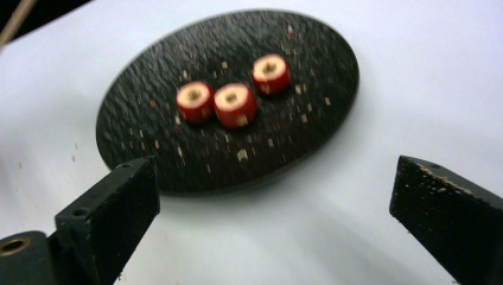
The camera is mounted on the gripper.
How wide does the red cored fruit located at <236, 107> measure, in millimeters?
It measures about 29 millimeters.
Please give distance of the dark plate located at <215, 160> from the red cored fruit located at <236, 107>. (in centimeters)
approx 3.9 centimeters
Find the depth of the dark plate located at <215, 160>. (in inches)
Maybe 6.7 inches.
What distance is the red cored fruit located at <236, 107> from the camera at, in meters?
The red cored fruit located at <236, 107> sits about 0.174 meters away.
